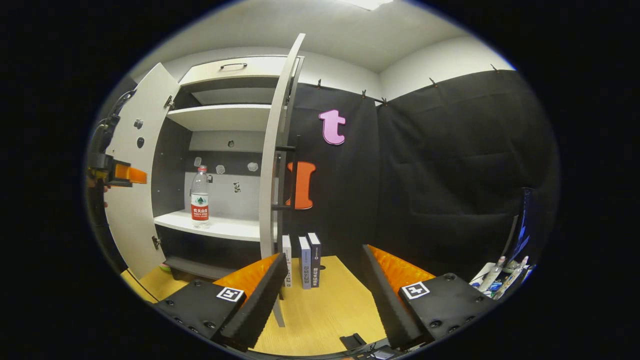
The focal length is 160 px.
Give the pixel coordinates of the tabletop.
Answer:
(320, 310)

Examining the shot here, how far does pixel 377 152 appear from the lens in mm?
1144

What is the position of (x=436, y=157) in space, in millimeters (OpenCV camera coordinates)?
(723, -189, 797)

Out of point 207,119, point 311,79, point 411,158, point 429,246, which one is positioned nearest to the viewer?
point 207,119

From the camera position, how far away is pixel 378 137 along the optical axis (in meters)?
1.16

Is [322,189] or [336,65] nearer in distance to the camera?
[322,189]

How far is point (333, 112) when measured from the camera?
3.416ft

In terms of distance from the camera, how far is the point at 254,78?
0.47 meters

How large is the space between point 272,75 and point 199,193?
560 millimetres

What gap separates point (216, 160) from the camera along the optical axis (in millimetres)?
681

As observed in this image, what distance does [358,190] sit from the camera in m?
1.09

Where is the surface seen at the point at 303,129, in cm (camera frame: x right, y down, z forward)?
(-11.3, -40.8, 99.0)

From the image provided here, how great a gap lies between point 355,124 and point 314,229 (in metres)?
0.90

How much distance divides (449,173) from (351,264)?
1001 mm

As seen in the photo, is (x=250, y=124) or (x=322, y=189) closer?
(x=250, y=124)

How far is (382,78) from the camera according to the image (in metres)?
1.73

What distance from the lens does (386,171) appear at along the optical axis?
3.696 ft

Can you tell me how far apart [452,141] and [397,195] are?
580 millimetres
